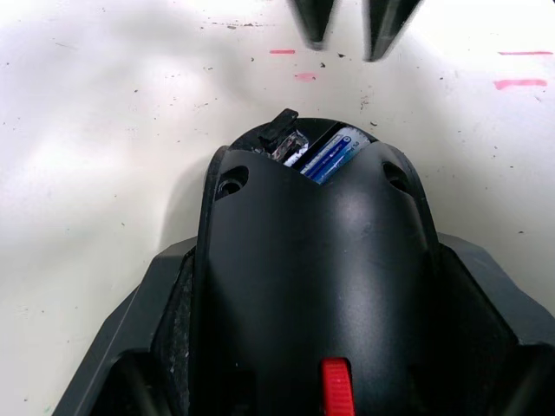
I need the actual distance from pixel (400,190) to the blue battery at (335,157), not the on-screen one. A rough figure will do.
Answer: 2 cm
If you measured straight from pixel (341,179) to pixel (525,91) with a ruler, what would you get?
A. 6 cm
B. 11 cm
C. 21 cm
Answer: B.
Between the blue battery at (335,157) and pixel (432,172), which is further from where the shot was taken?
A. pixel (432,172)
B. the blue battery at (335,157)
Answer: A.
